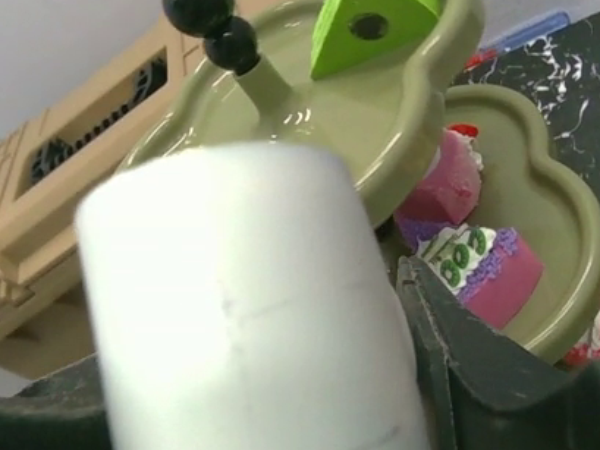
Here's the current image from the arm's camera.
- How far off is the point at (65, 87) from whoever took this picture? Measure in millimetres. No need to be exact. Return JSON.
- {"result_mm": 782}
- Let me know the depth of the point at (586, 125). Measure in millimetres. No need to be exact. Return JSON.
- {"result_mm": 506}
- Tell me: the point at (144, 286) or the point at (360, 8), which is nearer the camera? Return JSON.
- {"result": "point at (144, 286)"}
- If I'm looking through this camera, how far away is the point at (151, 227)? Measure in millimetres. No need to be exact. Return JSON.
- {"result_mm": 84}
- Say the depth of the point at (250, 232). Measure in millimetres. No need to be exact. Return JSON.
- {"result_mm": 83}
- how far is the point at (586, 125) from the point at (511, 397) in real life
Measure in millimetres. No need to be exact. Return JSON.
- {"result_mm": 500}
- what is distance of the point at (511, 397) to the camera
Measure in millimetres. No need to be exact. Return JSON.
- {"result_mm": 67}
